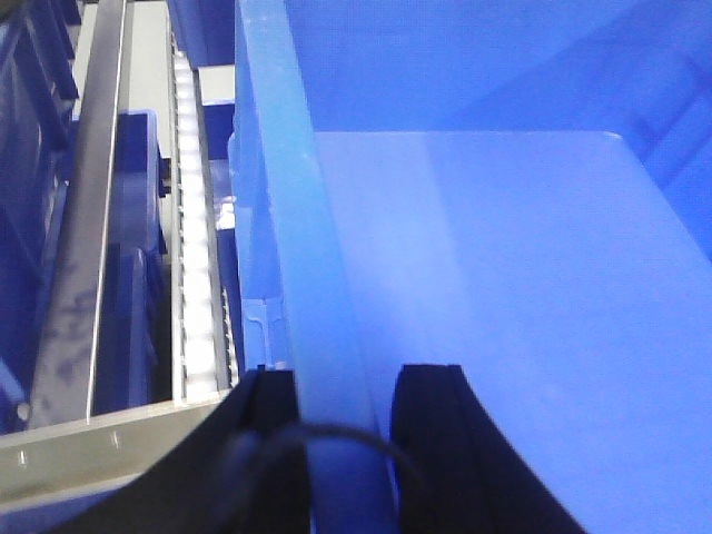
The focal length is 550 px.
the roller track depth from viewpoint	47.0 cm
